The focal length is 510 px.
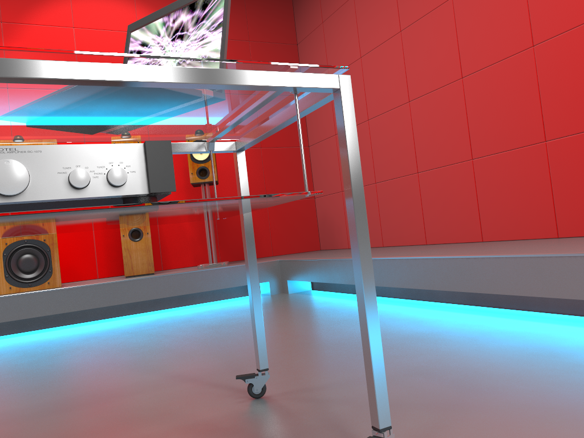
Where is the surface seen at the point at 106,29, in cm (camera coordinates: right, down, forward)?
(-151, -155, 412)

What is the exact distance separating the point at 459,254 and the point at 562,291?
0.57 metres

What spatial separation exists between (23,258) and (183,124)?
256cm

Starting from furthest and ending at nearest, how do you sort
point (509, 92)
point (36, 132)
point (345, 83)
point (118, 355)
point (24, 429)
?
point (509, 92)
point (118, 355)
point (24, 429)
point (36, 132)
point (345, 83)

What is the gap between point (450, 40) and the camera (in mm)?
3125

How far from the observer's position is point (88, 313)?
335 centimetres

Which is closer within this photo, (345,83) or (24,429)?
(345,83)

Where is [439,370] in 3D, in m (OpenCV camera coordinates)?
(0.40, 0.42, 1.38)

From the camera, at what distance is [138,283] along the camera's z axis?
10.9 ft

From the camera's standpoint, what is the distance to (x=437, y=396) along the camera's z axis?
1.18 meters

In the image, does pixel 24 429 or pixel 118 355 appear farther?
pixel 118 355

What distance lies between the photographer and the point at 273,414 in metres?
1.19

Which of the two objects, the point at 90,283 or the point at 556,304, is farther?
the point at 90,283

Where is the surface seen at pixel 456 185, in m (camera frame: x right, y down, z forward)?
(1.04, -0.21, 3.18)

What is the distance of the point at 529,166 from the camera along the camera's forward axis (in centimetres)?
270

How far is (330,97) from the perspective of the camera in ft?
2.98

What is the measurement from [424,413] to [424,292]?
161 centimetres

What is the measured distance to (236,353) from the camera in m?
1.88

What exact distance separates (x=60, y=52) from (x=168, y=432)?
0.85 m

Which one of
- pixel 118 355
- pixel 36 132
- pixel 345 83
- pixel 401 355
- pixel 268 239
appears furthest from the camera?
pixel 268 239

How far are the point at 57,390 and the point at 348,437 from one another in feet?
3.52

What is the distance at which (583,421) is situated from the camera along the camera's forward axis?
961mm

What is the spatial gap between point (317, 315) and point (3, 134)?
5.91 ft
